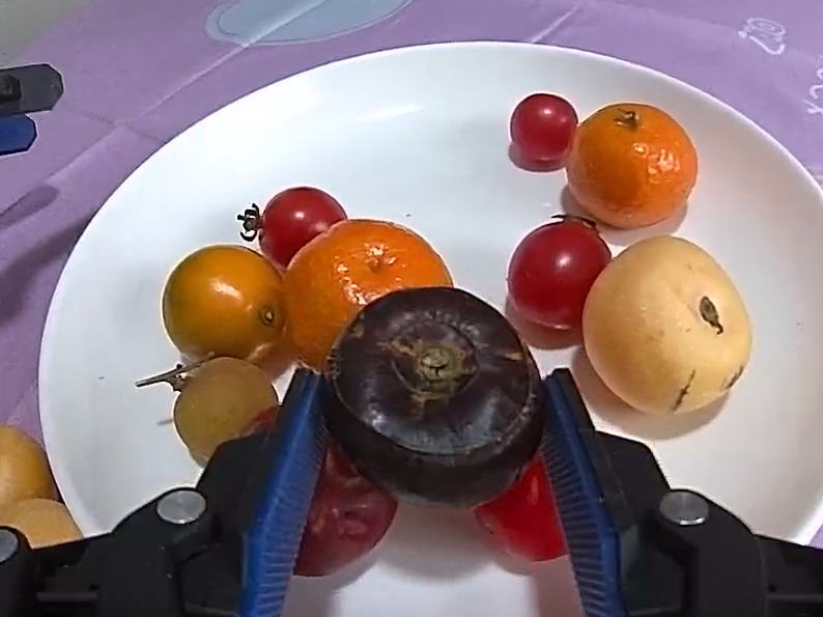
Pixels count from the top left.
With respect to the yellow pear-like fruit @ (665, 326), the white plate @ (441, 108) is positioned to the left in the frame.
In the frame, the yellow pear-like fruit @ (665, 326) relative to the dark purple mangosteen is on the right.
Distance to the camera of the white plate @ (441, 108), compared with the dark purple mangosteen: farther.
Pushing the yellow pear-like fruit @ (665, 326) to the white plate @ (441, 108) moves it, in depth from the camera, farther
